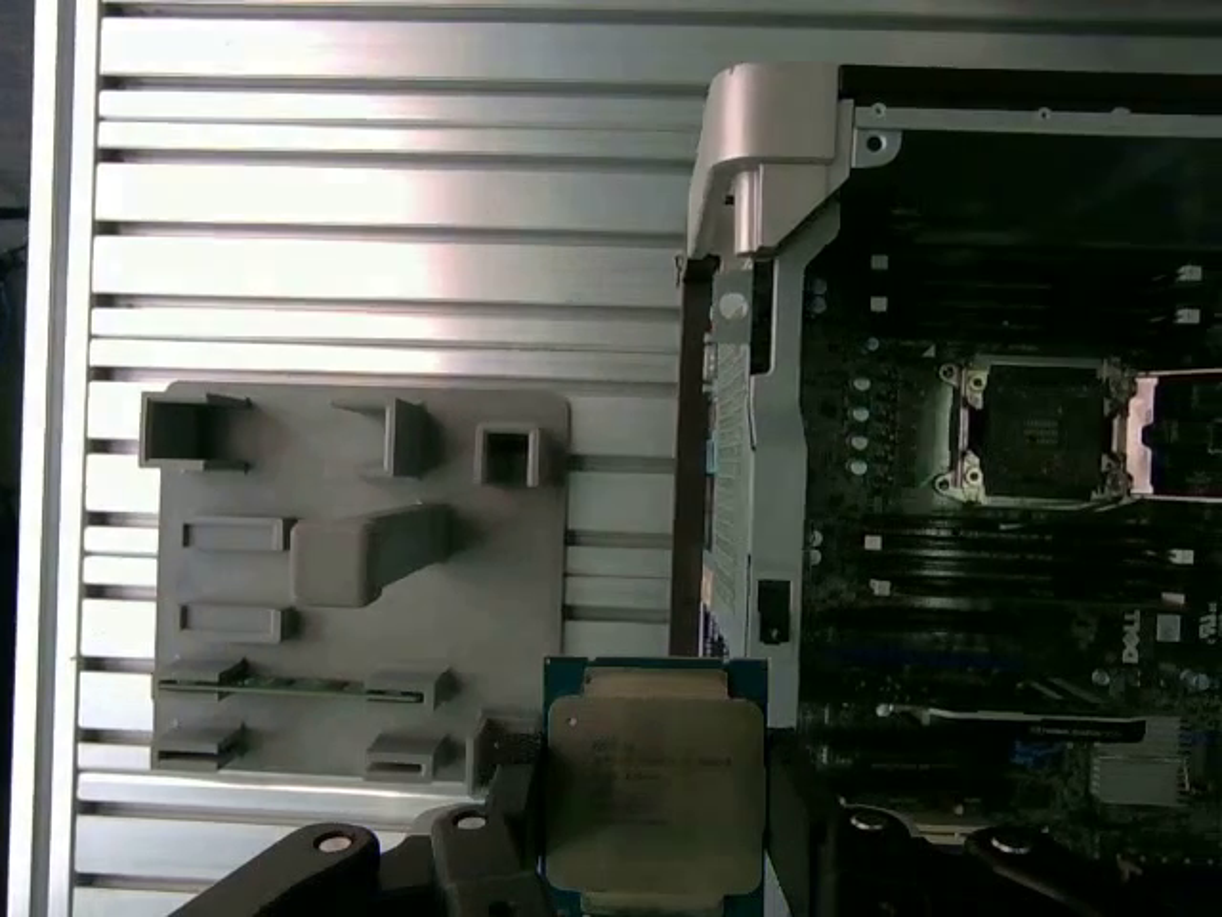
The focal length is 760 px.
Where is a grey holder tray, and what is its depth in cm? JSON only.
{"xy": [365, 574], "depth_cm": 26.2}
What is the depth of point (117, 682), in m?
0.412
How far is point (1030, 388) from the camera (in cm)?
37.2
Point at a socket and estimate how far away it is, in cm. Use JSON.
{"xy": [1041, 432], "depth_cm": 37.3}
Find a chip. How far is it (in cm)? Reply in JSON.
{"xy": [652, 784], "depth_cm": 14.7}
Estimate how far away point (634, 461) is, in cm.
40.5
